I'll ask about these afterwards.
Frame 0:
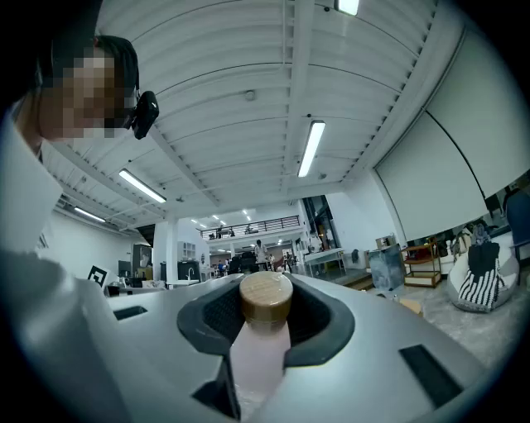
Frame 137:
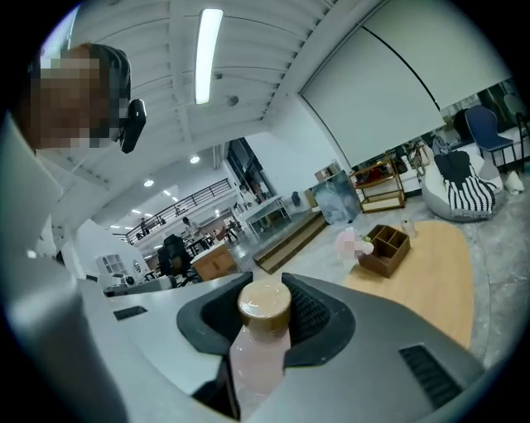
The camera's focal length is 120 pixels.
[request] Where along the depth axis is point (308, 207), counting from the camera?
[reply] approx. 10.5 ft
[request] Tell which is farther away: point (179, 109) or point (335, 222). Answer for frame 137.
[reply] point (335, 222)
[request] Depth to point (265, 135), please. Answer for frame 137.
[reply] approx. 10.7 ft
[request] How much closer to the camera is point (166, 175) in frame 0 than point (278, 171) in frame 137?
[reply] 5.1 ft
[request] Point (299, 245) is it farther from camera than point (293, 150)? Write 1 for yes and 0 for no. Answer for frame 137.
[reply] 0
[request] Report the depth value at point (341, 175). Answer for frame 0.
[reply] approx. 10.7 ft
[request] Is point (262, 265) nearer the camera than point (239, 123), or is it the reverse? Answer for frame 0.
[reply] point (239, 123)
